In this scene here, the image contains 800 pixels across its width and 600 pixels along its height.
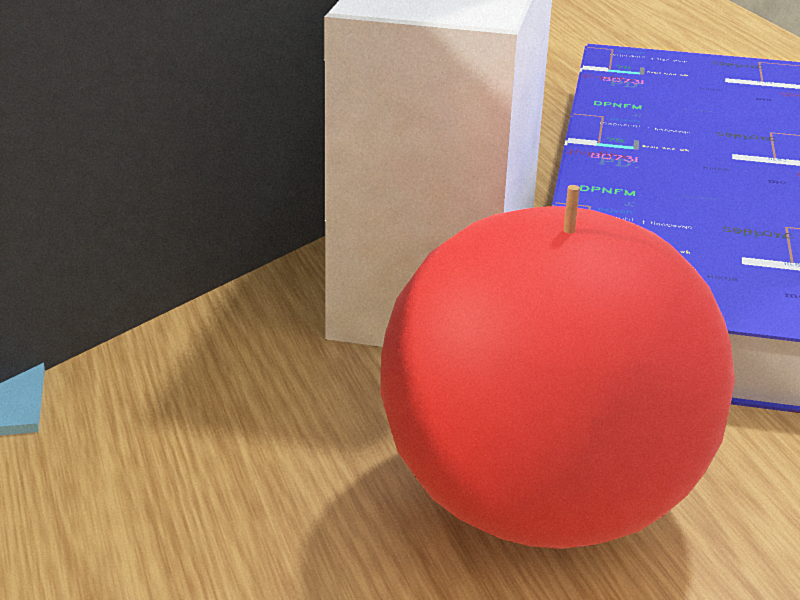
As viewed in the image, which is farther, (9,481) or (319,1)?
(319,1)

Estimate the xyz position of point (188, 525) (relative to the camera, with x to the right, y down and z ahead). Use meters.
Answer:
(-0.050, 0.053, 0.294)

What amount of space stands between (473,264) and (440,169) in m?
0.072

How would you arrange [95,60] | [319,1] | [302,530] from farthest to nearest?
[319,1] → [95,60] → [302,530]

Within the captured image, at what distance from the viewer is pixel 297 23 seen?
14.91 inches

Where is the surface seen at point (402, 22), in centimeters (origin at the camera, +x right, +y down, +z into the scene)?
(0.1, -6.9, 31.5)

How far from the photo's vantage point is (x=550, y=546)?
0.276 meters

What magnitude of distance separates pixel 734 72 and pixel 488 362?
0.301 m

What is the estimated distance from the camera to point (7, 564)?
0.281 meters

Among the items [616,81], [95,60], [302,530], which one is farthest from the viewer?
[616,81]

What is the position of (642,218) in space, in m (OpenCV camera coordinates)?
(0.075, -0.025, 0.390)

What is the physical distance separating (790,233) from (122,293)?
201 millimetres

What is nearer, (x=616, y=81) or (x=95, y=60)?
(x=95, y=60)

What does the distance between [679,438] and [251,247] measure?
0.595 feet

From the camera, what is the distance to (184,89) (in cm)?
35.3

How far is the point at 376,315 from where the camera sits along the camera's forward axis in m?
0.358

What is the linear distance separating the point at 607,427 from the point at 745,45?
0.412m

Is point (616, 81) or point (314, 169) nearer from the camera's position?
point (314, 169)

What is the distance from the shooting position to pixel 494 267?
262 mm

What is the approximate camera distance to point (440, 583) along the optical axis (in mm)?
280

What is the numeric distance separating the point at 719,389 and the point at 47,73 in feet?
0.592

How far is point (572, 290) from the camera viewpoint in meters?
0.254

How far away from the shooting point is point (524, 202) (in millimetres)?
396
